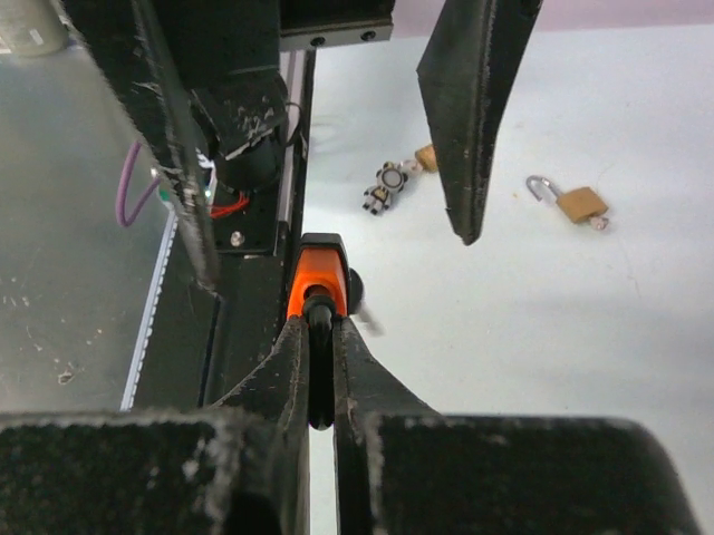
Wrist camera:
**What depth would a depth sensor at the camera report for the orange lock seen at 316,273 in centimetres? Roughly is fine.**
16 cm, roughly.

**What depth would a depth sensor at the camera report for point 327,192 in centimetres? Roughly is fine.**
51 cm, roughly.

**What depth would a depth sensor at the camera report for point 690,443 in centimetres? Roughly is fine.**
38 cm, roughly.

